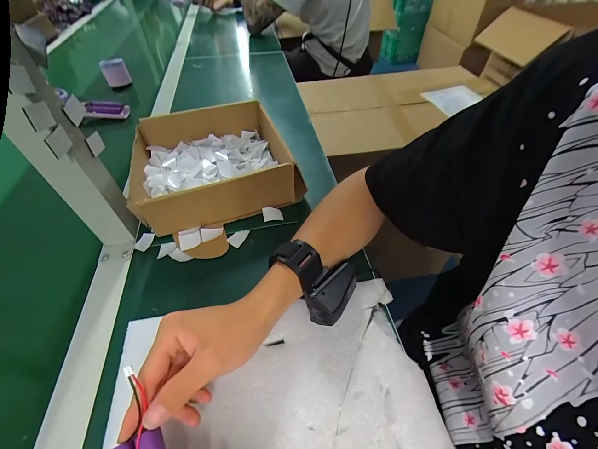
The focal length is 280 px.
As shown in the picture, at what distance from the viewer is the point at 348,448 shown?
229 mm

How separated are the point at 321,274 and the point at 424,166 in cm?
15.1

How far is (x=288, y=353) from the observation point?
279mm

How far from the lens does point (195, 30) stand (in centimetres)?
127.5

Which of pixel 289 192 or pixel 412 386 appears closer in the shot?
pixel 412 386

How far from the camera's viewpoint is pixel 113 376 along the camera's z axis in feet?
0.882

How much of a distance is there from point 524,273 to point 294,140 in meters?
0.420

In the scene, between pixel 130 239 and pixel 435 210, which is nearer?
pixel 435 210

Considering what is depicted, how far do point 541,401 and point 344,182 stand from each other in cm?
27.6

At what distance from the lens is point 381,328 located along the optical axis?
0.964 feet

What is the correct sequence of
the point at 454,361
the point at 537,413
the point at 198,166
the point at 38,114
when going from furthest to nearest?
the point at 198,166
the point at 454,361
the point at 38,114
the point at 537,413

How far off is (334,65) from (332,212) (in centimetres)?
109.3

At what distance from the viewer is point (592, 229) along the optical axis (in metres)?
0.177

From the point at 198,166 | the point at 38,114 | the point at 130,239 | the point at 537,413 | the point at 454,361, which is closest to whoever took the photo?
the point at 537,413

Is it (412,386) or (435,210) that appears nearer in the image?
(412,386)

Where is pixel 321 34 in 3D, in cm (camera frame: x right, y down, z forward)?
(8.7, -72.5, 107.4)

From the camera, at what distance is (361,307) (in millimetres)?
311

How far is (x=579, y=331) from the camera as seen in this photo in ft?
0.615

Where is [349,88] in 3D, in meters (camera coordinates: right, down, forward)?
(0.160, -0.429, 0.888)

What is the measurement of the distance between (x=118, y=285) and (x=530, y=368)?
1.359ft

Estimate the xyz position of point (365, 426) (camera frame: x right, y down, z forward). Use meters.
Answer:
(0.057, 0.171, 0.238)

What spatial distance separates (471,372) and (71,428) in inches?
15.25

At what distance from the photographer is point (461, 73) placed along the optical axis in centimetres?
98.4
